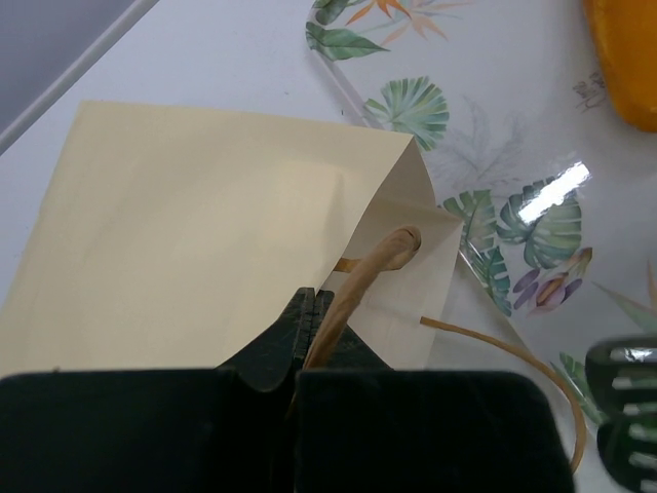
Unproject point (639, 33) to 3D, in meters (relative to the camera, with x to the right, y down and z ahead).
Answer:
(0.180, -0.128, 0.234)

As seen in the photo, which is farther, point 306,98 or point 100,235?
point 306,98

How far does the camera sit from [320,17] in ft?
1.177

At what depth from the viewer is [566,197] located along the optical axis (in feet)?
0.903

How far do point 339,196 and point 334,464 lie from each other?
0.514 feet

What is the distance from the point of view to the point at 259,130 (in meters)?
0.212

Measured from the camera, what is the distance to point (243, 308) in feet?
0.638

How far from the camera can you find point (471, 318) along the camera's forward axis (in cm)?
28.3

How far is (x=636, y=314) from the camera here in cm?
25.3

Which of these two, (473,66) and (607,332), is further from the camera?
(473,66)

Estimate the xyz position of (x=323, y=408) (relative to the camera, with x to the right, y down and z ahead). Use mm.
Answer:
(-1, 13, 33)

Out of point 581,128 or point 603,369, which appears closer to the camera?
point 603,369

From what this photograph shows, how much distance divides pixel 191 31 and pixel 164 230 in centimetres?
29.6

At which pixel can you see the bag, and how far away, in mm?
(185, 236), 218 mm

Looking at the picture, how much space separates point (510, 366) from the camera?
271 mm

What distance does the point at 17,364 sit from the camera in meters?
0.258

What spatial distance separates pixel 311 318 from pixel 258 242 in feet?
0.309

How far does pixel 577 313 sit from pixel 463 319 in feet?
0.238
